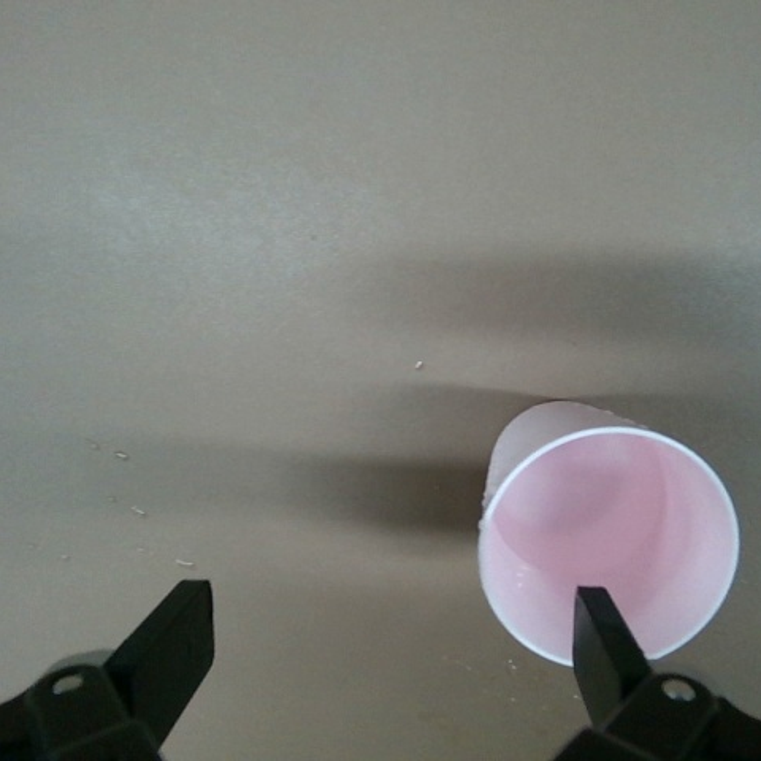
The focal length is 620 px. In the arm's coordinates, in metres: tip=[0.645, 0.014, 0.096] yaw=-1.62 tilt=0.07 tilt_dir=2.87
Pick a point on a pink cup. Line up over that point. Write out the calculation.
Pink cup: at (611, 531)
Spot straight below the gripper: (412, 496)
Offset right in the picture: about 0.082 m
Offset up in the picture: about -0.012 m
Picture right, in the arm's axes = (cos(yaw), sin(yaw)) = (cos(-1.62), sin(-1.62)) = (-0.049, -0.999)
Picture up, in the arm's axes = (-sin(yaw), cos(yaw)) = (0.999, -0.049)
Move = offset right * picture right + offset up * picture up = 0.082 * (-0.049, -0.999) + (-0.012) * (0.999, -0.049) = (-0.016, -0.081) m
Goal = tip + move = (0.645, 0.014) + (-0.016, -0.081) = (0.629, -0.067) m
Length of the move = sqrt((-0.016)^2 + (-0.081)^2) = 0.083 m
Already lined up (within 0.02 m)? 0.083 >= 0.02, so no
